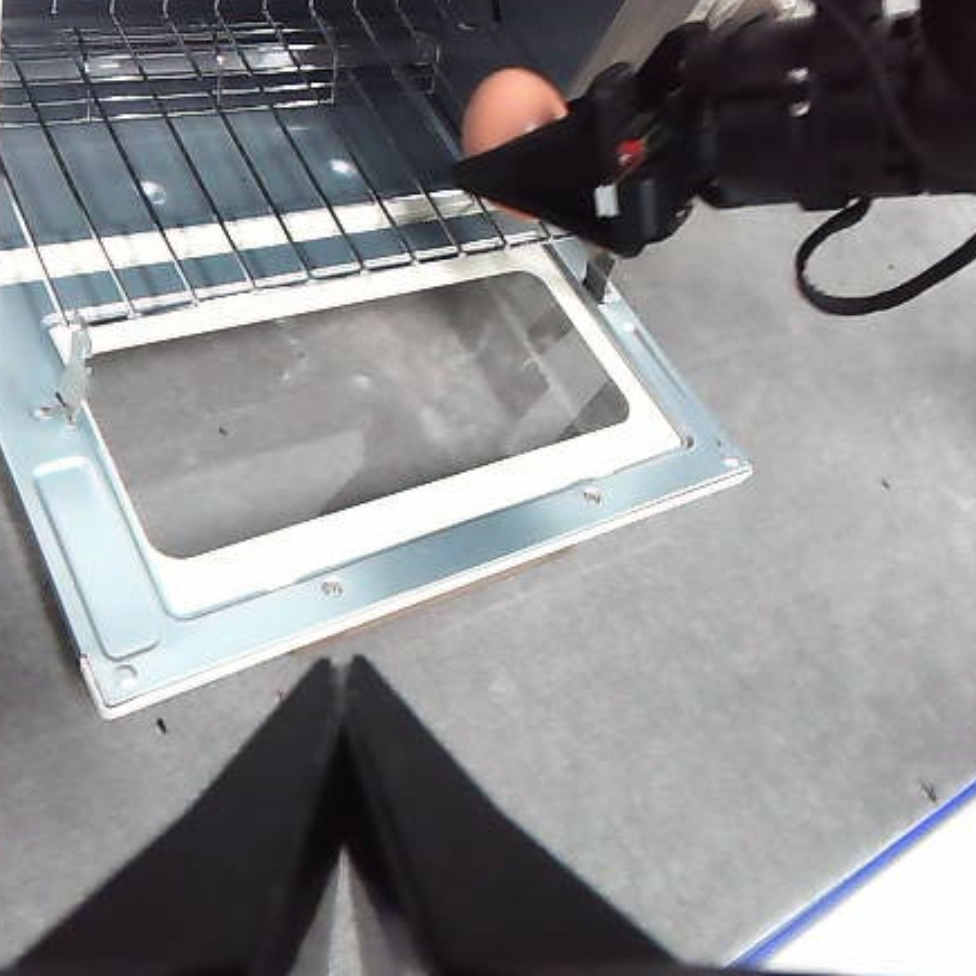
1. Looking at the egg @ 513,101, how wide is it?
4.0 centimetres
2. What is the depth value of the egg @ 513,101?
42.4 centimetres
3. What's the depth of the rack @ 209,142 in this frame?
48.3 centimetres
